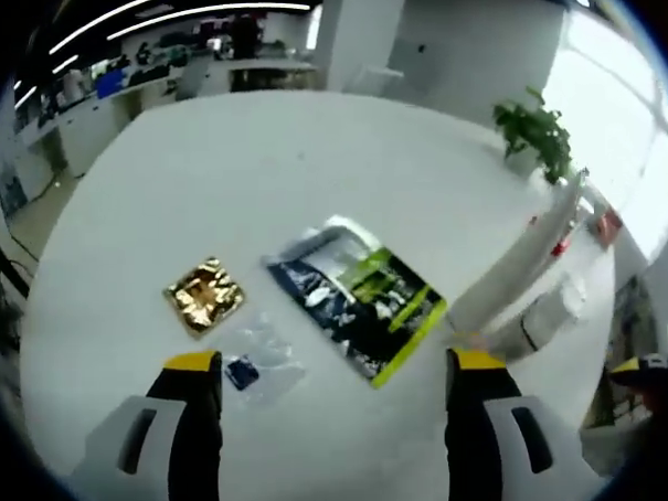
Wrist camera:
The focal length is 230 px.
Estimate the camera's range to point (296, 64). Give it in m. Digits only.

1.82

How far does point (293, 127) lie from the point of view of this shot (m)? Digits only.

0.46

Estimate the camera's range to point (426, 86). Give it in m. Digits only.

2.30

